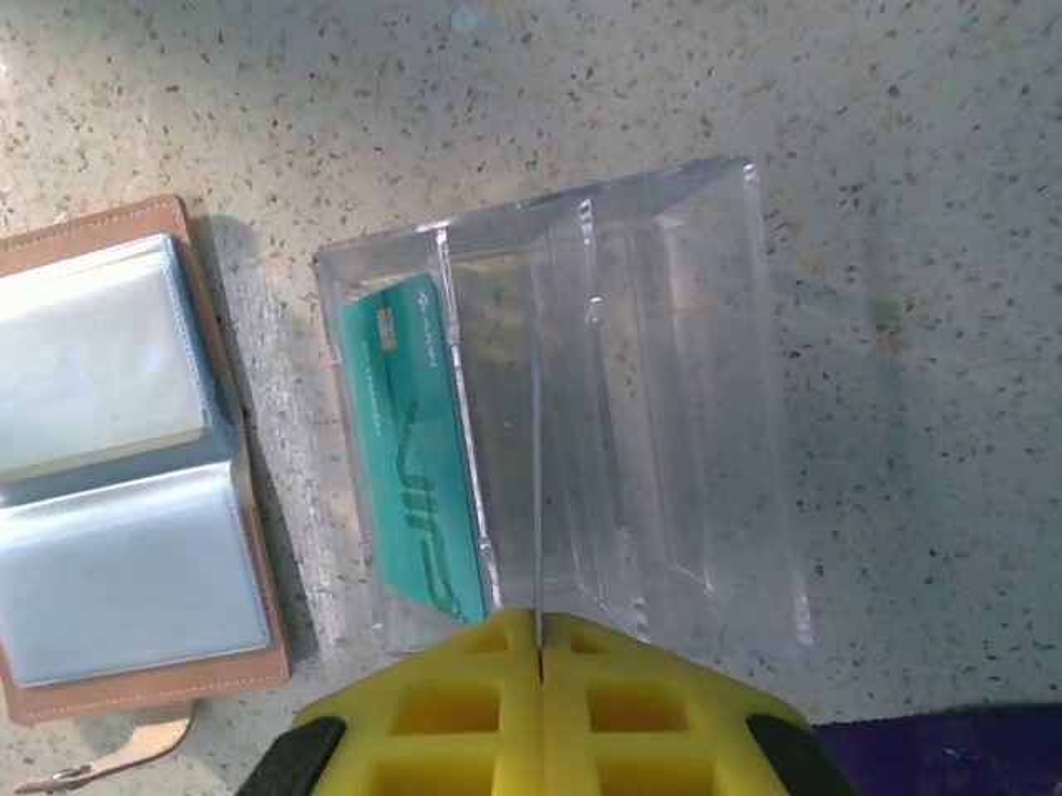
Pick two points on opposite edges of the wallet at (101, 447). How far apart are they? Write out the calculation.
Actual size ≈ 15.8 cm
Edges: (59, 226), (152, 707)
Size in pixels = √((152 − 59)² + (707 − 226)²) = 490 px
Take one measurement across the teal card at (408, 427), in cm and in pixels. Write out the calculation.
Actual size ≈ 8.6 cm
Edges: (385, 289), (440, 610)
Size in pixels = √((440 − 385)² + (610 − 289)²) = 326 px
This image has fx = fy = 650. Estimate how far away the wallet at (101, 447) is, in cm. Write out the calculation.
Distance from the camera = focal length × actual size ÷ size in pixels = 650 × 15.8 ÷ 490 = 21.0 cm
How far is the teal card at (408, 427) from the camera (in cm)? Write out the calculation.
Distance from the camera = focal length × actual size ÷ size in pixels = 650 × 8.6 ÷ 326 = 17.1 cm
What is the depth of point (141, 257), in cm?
19.7
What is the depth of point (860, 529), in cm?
19.0
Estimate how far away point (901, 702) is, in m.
0.19
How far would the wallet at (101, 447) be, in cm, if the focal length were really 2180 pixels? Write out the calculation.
Distance from the camera = focal length × actual size ÷ size in pixels = 2180 × 15.8 ÷ 490 = 70.3 cm
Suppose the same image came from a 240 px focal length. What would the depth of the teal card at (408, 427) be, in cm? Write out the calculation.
Distance from the camera = focal length × actual size ÷ size in pixels = 240 × 8.6 ÷ 326 = 6.3 cm
